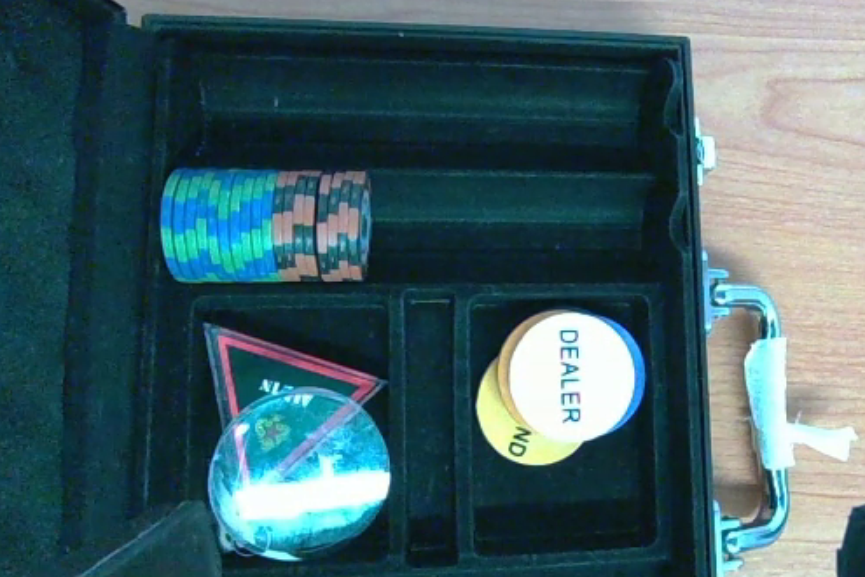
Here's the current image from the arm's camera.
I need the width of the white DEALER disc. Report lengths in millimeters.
47
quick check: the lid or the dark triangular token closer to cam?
lid
